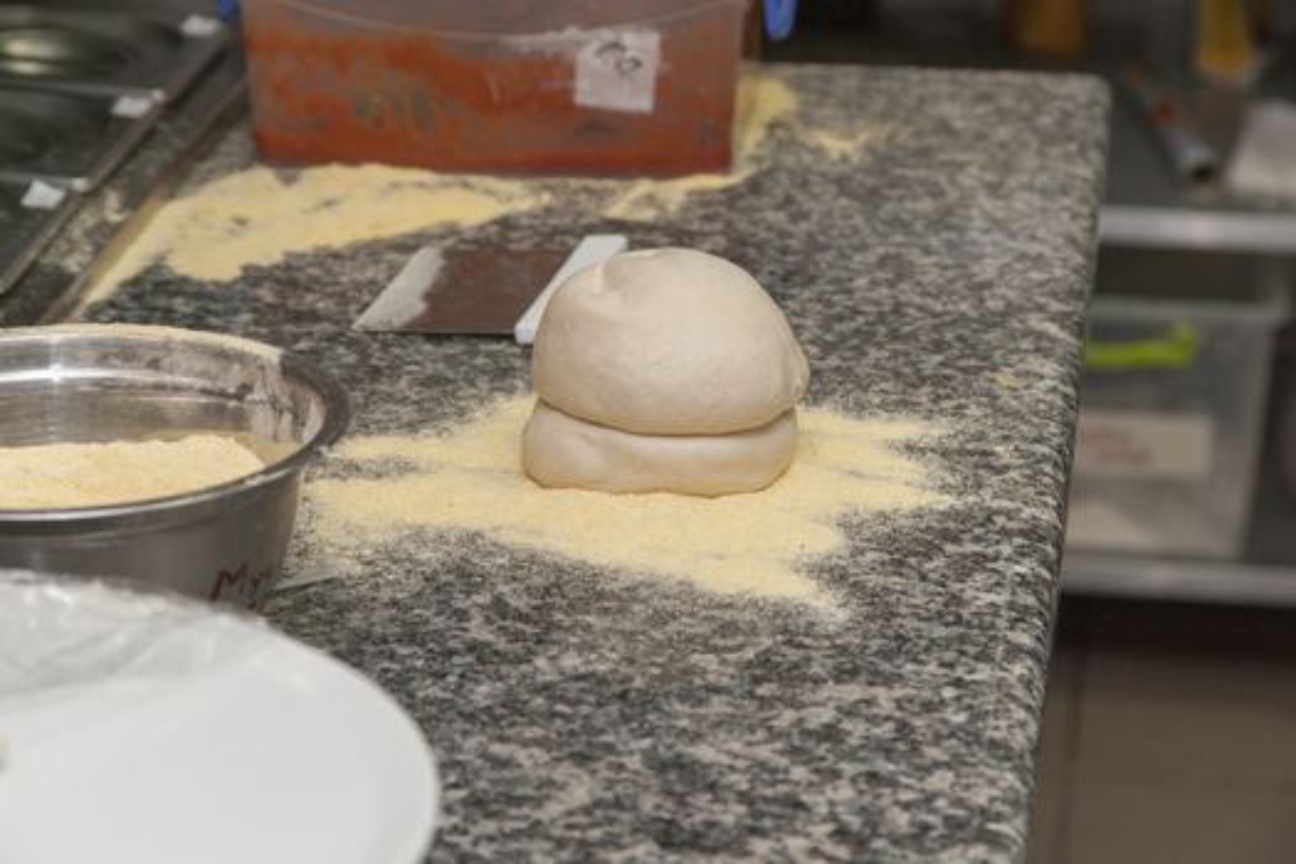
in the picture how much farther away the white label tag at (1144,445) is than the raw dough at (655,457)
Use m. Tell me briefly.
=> Estimated 1.2 metres.
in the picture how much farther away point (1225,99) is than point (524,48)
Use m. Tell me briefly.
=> Estimated 0.9 metres.
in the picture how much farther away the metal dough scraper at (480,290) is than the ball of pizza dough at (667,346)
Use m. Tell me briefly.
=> Estimated 0.3 metres.
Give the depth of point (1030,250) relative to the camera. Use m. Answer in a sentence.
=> It's about 1.8 metres away.
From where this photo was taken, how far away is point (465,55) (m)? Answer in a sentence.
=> Point (465,55) sits about 1.9 metres away.
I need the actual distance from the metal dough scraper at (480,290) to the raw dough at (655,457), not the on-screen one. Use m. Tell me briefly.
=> approx 0.3 metres
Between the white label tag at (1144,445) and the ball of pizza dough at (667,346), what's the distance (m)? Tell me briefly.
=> Roughly 1.2 metres.
